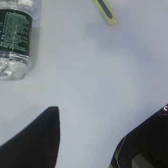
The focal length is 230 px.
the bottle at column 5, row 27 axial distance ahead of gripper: 0.168 metres.
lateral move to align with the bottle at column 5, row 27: 0.125 metres left.
